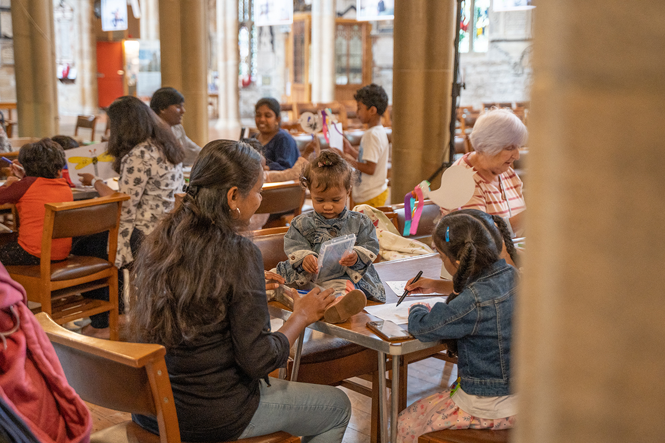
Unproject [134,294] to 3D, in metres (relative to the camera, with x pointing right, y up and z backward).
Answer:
(-0.57, -0.21, -1.87)

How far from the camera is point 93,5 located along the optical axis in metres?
19.2

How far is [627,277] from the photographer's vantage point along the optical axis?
443 mm

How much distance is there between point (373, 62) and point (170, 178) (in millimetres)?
15297

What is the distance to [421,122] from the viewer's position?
6156 mm

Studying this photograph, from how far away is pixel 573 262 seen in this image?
45 centimetres

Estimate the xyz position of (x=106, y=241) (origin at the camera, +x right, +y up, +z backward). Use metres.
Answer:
(-1.40, -0.13, -4.04)

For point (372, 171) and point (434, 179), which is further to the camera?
point (434, 179)

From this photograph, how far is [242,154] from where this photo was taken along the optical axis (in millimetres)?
1834

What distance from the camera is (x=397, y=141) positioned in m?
6.26

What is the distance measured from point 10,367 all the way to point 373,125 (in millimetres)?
4044

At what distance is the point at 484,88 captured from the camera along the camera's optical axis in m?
19.1

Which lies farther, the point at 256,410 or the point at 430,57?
the point at 430,57

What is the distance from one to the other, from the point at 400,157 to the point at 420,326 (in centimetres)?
451

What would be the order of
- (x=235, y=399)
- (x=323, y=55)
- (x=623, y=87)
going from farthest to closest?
(x=323, y=55) → (x=235, y=399) → (x=623, y=87)

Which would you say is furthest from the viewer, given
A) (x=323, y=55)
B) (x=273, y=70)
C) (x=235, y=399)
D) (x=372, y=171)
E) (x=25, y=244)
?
(x=273, y=70)

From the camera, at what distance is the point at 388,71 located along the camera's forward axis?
61.8 ft

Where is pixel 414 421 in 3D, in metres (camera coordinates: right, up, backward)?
(0.26, -0.62, -2.02)

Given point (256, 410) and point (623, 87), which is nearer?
point (623, 87)

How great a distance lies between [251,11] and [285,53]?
184 centimetres

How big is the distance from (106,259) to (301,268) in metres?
1.98

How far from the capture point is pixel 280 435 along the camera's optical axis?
1834mm

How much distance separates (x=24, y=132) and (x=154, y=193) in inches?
297
